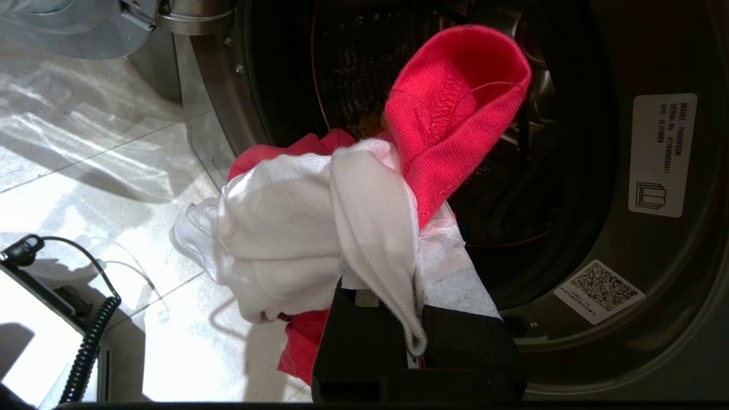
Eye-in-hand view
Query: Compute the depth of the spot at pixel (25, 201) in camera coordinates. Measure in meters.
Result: 0.737 m.
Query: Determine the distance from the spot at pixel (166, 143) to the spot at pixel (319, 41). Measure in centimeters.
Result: 53.0 cm.
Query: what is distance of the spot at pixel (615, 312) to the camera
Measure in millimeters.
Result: 308 mm.
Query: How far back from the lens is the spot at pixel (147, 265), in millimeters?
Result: 787 mm.
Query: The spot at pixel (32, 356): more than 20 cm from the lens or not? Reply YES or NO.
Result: YES.
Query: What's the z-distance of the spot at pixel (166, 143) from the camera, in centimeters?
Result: 86.2 cm.
